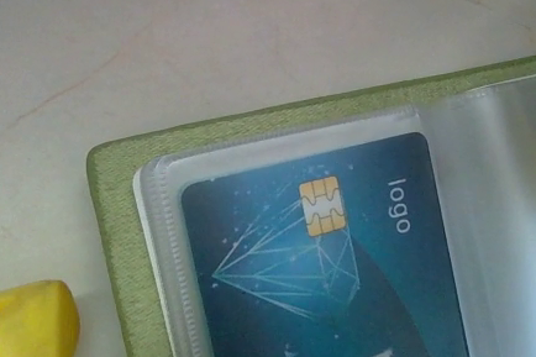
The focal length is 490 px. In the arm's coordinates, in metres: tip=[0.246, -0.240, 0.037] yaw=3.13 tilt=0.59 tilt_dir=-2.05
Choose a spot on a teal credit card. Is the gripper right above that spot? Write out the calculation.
Teal credit card: at (321, 284)
Where the gripper would land: (312, 299)
Gap right in the picture ≈ 0.002 m
Gap up in the picture ≈ 0.002 m
Picture right, in the arm's axes = (cos(yaw), sin(yaw)) = (cos(3.13), sin(3.13)) = (-1.000, 0.012)
Picture up, in the arm's axes = (-sin(yaw), cos(yaw)) = (-0.012, -1.000)
Move = gap right × picture right + gap up × picture up = 0.002 × (-1.000, 0.012) + 0.002 × (-0.012, -1.000) = (-0.002, -0.002) m
Goal = tip + move = (0.246, -0.240) + (-0.002, -0.002) = (0.244, -0.242) m
Distance to move = √((-0.002)² + (-0.002)²) = 0.003 m
Lined up (within 0.02 m)? 0.003 < 0.02, so yes
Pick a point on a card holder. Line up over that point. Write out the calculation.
Card holder: at (116, 222)
Where the gripper would land: (312, 299)
Gap right in the picture ≈ -0.038 m
Gap up in the picture ≈ 0.016 m
Picture right, in the arm's axes = (cos(yaw), sin(yaw)) = (cos(3.13), sin(3.13)) = (-1.000, 0.012)
Picture up, in the arm's axes = (-sin(yaw), cos(yaw)) = (-0.012, -1.000)
Move = gap right × picture right + gap up × picture up = -0.038 × (-1.000, 0.012) + 0.016 × (-0.012, -1.000) = (0.038, -0.016) m
Goal = tip + move = (0.246, -0.240) + (0.038, -0.016) = (0.284, -0.256) m
Distance to move = √(0.038² + (-0.016)²) = 0.041 m
Lined up before the move (within 0.02 m)? 0.041 ≥ 0.02, so no
